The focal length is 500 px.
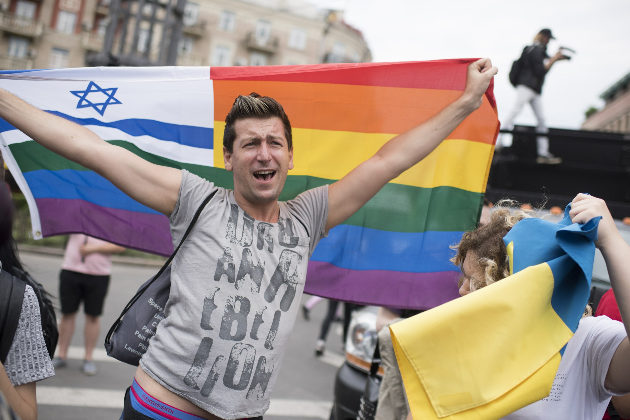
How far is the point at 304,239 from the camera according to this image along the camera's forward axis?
83.0 inches

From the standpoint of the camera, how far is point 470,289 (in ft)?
5.77

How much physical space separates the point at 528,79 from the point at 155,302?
6.81 meters

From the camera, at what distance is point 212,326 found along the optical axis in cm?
185

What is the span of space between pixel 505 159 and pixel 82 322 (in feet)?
20.6

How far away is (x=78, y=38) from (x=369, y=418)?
29.6 metres

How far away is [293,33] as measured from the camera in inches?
1652

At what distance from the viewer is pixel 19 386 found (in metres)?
1.66

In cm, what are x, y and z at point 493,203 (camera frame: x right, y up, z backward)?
(195, 7, -544)

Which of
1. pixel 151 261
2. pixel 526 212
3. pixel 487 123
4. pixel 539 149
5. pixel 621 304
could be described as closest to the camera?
pixel 621 304

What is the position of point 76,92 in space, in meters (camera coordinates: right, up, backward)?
(-1.23, 0.61, -2.57)

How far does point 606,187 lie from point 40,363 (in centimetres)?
642

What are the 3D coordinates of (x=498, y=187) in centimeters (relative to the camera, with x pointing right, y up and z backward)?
(229, 28, -620)

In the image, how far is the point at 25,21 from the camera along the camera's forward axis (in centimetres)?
1968

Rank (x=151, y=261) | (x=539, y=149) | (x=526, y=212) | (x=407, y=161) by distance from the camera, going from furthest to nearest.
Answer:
1. (x=151, y=261)
2. (x=539, y=149)
3. (x=407, y=161)
4. (x=526, y=212)

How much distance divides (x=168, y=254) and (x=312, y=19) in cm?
4125

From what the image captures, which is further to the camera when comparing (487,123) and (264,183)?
(487,123)

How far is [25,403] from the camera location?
5.27ft

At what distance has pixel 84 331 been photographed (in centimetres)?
542

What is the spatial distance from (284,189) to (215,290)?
1023 millimetres

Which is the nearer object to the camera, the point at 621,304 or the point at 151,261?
the point at 621,304

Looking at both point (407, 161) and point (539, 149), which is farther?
point (539, 149)

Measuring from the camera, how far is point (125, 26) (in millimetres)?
10719
